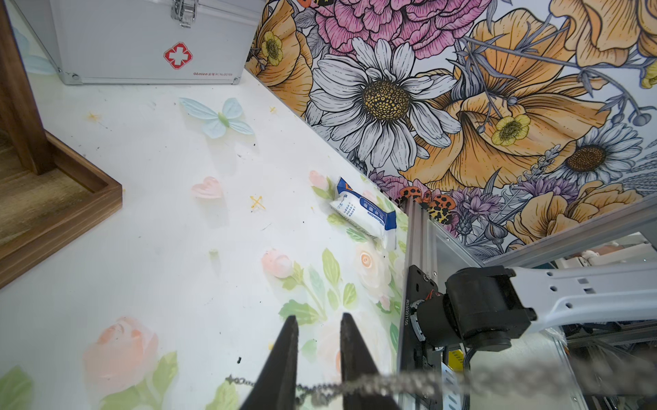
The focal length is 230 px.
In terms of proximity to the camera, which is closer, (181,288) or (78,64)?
(181,288)

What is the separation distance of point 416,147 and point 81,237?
0.58m

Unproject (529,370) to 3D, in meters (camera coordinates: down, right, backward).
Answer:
(0.346, 0.447, -0.493)

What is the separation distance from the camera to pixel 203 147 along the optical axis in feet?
1.10

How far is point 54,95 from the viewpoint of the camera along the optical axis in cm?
26.2

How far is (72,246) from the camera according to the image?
0.20 metres

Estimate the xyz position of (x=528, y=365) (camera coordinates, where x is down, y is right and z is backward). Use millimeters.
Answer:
(341, 452, -502)

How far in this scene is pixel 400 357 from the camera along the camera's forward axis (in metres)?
0.33

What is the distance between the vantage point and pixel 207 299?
238 millimetres

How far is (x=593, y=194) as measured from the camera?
47.2cm

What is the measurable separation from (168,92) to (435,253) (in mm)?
593

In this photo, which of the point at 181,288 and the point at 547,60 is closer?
the point at 181,288

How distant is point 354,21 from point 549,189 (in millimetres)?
529

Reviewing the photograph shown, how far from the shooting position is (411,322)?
0.36m

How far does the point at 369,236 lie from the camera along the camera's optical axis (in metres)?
0.43

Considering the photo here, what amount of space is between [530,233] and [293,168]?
0.59 meters

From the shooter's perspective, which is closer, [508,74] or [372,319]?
[372,319]

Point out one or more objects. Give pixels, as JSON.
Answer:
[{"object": "chain", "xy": [320, 388]}]
